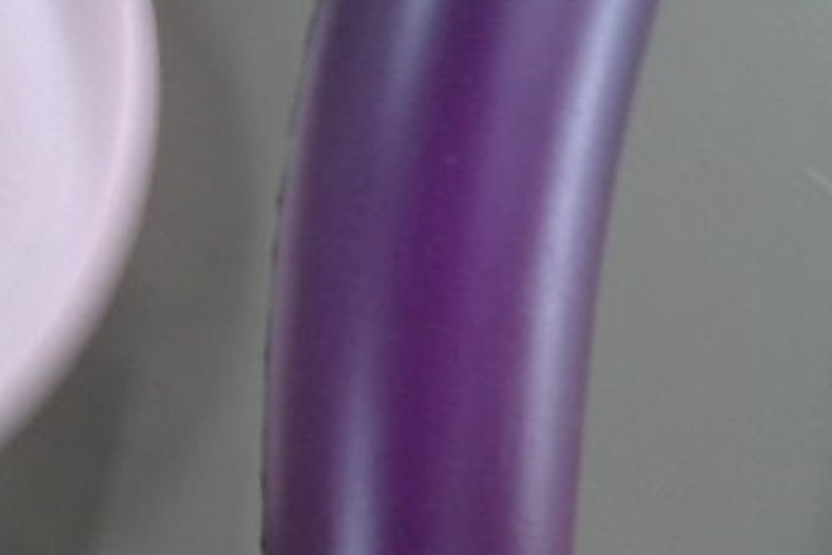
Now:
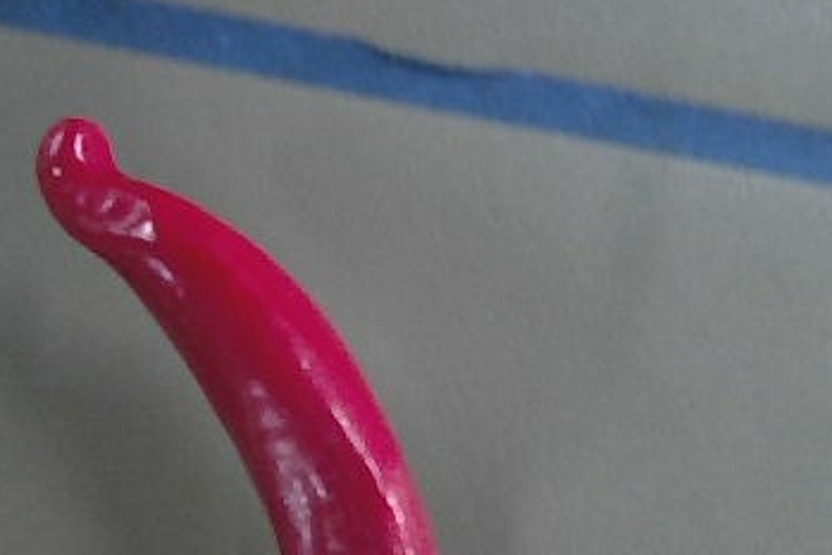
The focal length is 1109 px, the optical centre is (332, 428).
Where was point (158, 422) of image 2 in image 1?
out of view
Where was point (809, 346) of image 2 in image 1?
out of view
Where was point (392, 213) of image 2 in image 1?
out of view
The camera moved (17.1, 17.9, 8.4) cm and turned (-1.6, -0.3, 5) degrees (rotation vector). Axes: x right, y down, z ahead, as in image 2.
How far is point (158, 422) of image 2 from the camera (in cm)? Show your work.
In image 1: out of view, so can't triangulate
Depth ≈ 19.3 cm
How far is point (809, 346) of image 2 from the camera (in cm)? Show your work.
In image 1: out of view, so can't triangulate
Depth ≈ 19.5 cm
